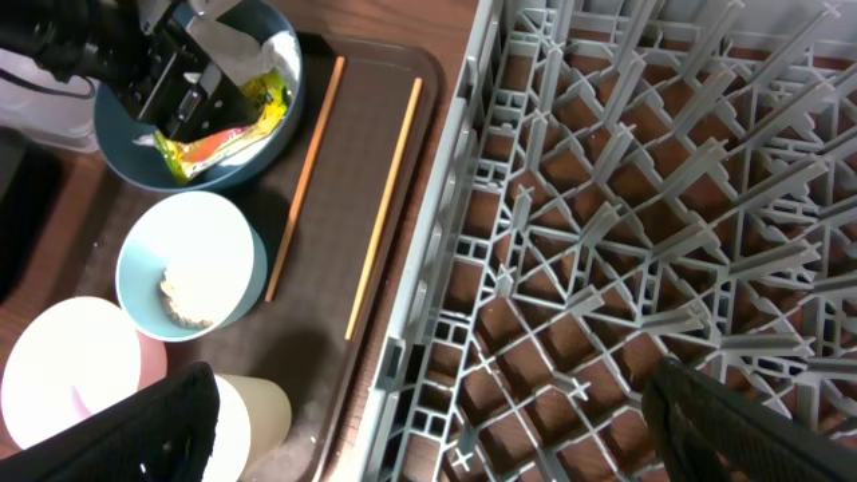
> If you cut the picture in two and binned the half without the part of the brown serving tray at 284,346, which half, left or right, did you bin?
Right
> Would the centre of the photo get closer to the light blue bowl at 194,229 if the light blue bowl at 194,229 were nudged slightly leftward?
No
